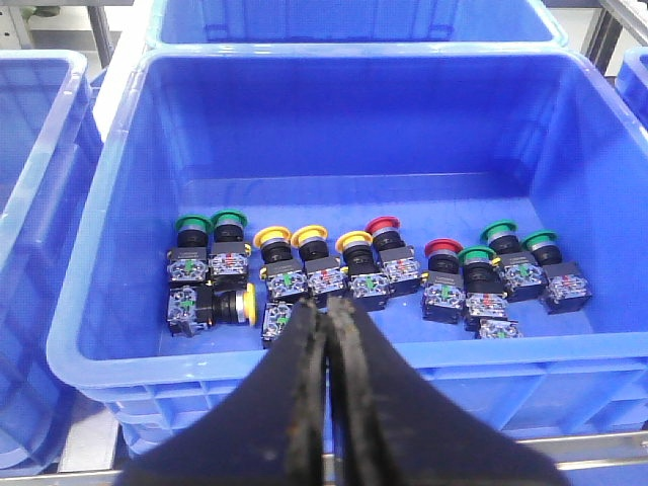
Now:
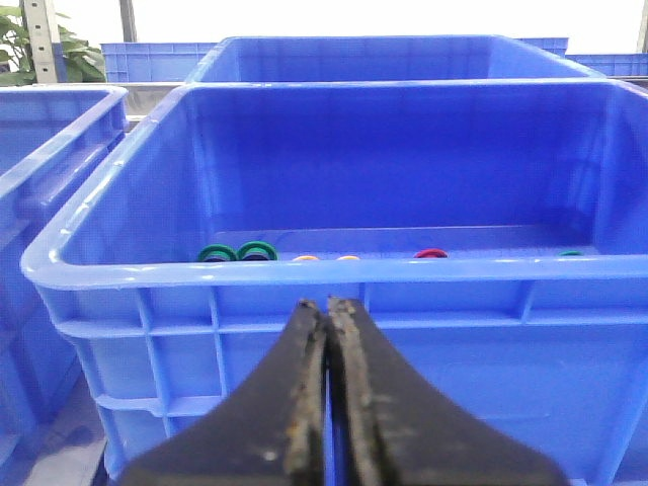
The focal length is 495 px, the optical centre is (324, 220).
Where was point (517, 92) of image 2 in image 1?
[479, 63]
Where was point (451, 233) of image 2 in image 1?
[406, 182]
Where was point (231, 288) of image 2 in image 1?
[217, 374]
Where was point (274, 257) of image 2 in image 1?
[245, 223]
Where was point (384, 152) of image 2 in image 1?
[348, 114]
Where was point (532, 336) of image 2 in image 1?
[442, 381]
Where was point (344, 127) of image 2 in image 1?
[310, 92]
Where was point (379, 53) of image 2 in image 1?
out of view
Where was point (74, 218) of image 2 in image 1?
[79, 296]
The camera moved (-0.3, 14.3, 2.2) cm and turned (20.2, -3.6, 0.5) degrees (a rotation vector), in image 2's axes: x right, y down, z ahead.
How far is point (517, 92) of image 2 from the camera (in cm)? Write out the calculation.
Same point in image 1: (479, 63)
Lens distortion: small
With the camera's turn undone = (479, 63) rotated by (-20.2, 3.6, -0.5) degrees = (505, 240)
Parallax in y = 240 - 92 = 148 px
Pixels from centre = 240 - 220 = 20 px
Depth = (focal length × move down - pixels from centre × move ahead) / parallax = (495 × 14.3 - 20 × 2.2) / 148 = (7078.5 - 44) / 148 = 7034.5 / 148 = 47.5 cm
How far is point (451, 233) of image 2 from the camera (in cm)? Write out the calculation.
Same point in image 1: (406, 182)
Lens distortion: small
With the camera's turn undone = (406, 182) rotated by (-20.2, 3.6, -0.5) degrees = (443, 360)
Parallax in y = 360 - 233 = 127 px
Pixels from centre = 360 - 220 = 140 px
Depth = (focal length × move down - pixels from centre × move ahead) / parallax = (495 × 14.3 - 140 × 2.2) / 127 = (7078.5 - 308) / 127 = 6770.5 / 127 = 53.3 cm
